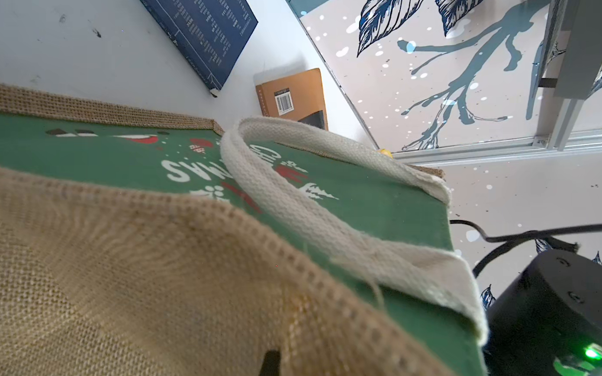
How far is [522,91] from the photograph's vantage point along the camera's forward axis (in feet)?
2.23

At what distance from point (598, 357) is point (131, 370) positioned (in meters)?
0.23

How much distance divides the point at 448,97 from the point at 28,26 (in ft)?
2.50

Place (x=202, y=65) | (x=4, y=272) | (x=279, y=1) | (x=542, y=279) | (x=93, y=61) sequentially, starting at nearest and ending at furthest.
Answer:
(x=4, y=272)
(x=542, y=279)
(x=93, y=61)
(x=202, y=65)
(x=279, y=1)

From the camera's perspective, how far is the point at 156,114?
0.26 meters

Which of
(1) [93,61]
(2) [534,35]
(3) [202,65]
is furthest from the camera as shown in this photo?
(2) [534,35]

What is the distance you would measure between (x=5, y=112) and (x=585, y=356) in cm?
34.4

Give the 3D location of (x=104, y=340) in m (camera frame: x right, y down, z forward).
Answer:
(-0.098, 0.071, 0.136)

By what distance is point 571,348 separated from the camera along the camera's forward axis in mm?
155

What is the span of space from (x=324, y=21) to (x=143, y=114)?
0.43 m

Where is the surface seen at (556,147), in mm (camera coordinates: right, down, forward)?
(617, -91, 761)

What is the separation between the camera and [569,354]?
157 millimetres

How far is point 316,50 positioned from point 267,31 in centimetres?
19.5

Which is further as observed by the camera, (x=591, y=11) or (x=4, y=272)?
(x=591, y=11)

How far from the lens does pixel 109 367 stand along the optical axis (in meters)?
0.14

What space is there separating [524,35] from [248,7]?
1.648 ft

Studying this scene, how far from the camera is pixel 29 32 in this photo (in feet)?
0.62

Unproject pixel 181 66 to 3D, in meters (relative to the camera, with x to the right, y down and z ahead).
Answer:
(-0.126, -0.118, 0.298)

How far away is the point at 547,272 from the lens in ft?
0.56

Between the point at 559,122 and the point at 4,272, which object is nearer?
the point at 4,272

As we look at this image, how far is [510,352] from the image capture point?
0.18 metres

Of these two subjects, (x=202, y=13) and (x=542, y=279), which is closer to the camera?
(x=542, y=279)

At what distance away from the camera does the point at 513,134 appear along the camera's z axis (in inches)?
31.84
